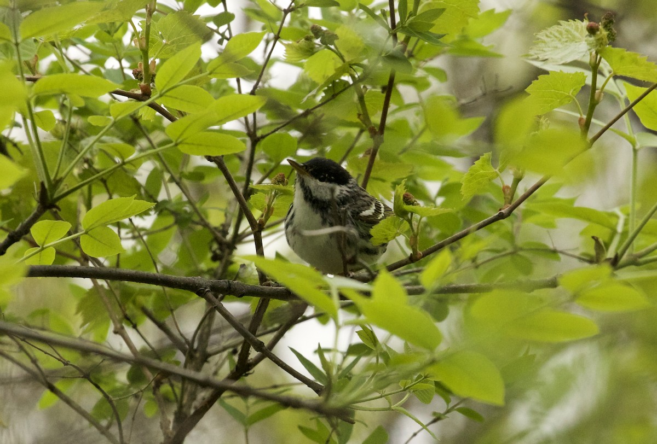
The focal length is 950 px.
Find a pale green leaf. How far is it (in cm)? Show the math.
Position in the image: (397, 313)
Endpoints: (344, 288), (439, 344)
Size in the image = √((439 - 344)² + (344 - 288)²) = 110 px
Actual size ≈ 4.4 cm
Distance from the camera = focal length · actual size / size in the image = 950 · 4.4 / 110 = 38.0 cm
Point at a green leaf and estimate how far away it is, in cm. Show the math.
Position in the image: (528, 318)
Endpoints: (470, 306), (597, 332)
Size in the image = √((597 - 470)² + (332 - 306)²) = 130 px
Actual size ≈ 5.1 cm
Distance from the camera = focal length · actual size / size in the image = 950 · 5.1 / 130 = 37.3 cm
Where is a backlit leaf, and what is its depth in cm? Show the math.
Position in the image: (73, 85)
Endpoints: (35, 85), (118, 86)
Size in the image = √((118 - 35)² + (86 - 85)²) = 83 px
Actual size ≈ 3.8 cm
Distance from the camera = focal length · actual size / size in the image = 950 · 3.8 / 83 = 43.5 cm
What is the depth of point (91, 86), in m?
0.431
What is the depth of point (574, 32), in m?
0.510
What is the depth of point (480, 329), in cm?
37.5
